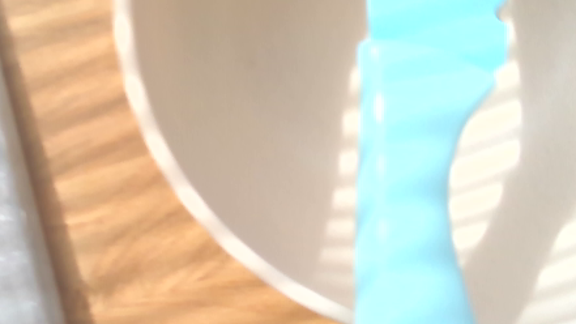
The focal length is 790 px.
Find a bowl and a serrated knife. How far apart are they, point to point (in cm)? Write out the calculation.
Bowl: at (246, 26), depth ≈ 26.7 cm
Serrated knife: at (429, 93), depth ≈ 18.5 cm
Gap across the image ≈ 4.1 cm
Depth gap = 26.7 - 18.5 = 8.2 cm
Straight-line distance = √(gap across the image² + depth gap²) = √(4.1² + 8.2²) = 9.2 cm
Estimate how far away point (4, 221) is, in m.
0.27
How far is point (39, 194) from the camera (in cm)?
28.1
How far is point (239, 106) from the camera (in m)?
0.26
